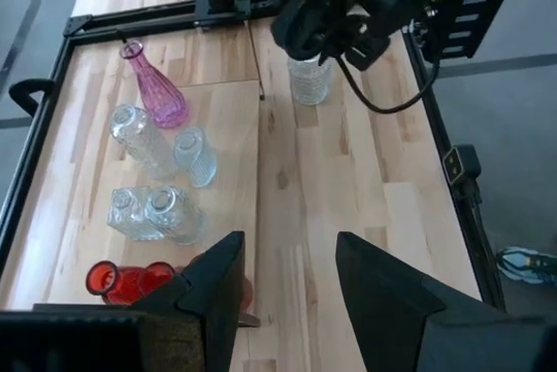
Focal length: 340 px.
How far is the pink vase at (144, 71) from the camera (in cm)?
52.0
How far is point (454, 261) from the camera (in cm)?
45.7
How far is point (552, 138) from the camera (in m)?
1.41
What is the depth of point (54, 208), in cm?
58.9
